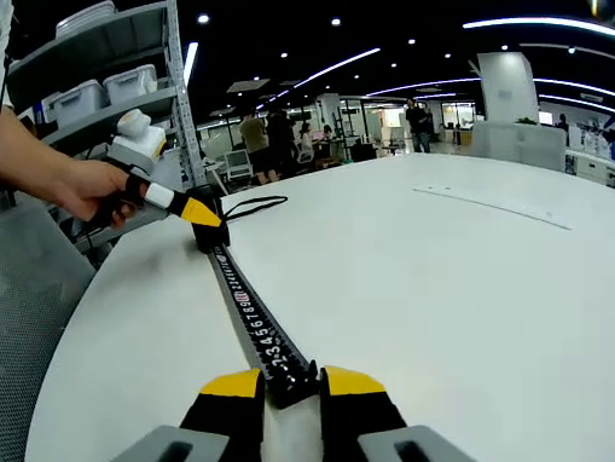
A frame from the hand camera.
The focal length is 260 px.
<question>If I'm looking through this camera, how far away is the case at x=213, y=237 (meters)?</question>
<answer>0.307 meters</answer>
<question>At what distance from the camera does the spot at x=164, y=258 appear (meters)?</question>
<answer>0.331 meters</answer>
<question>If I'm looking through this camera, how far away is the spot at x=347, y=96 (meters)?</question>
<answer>5.603 meters</answer>
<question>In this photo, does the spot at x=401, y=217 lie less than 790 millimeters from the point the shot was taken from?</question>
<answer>yes</answer>
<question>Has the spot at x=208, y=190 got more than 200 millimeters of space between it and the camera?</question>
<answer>yes</answer>
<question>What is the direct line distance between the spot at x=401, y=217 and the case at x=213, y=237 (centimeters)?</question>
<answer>24.8 centimeters</answer>
